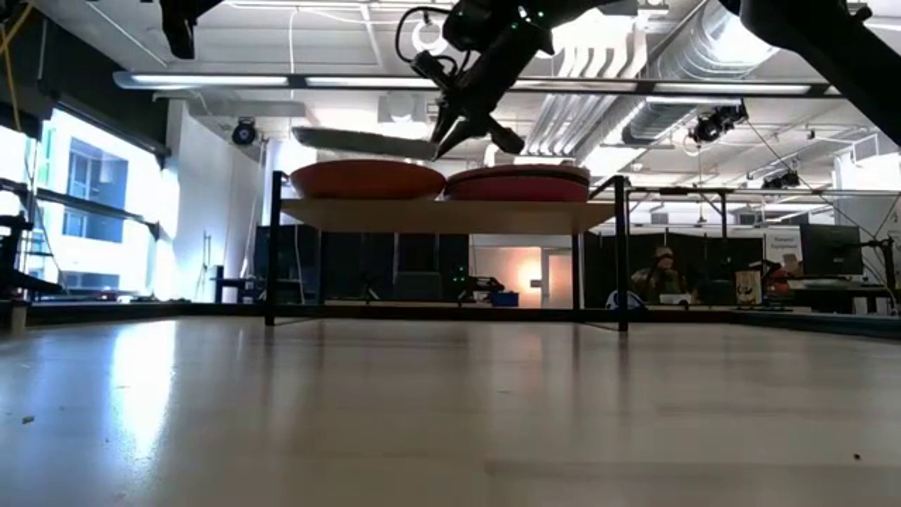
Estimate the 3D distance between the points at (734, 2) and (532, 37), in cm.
22.7
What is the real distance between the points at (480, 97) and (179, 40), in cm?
33.5
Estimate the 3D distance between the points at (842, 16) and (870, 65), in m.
0.06
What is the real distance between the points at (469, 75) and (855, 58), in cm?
39.2
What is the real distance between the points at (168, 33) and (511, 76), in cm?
38.3
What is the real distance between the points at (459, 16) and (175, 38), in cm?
35.1
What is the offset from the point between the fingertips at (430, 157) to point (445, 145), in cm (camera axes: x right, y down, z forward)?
2.1, -1.2, -1.3
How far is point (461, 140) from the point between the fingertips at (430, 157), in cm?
4.9
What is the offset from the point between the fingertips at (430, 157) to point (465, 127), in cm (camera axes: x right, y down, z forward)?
4.7, -3.3, -2.5
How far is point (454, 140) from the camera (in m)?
0.61
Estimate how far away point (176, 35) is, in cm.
44.7
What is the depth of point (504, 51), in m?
0.58
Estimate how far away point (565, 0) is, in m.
0.56
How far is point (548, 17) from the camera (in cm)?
59.2
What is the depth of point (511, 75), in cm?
59.6
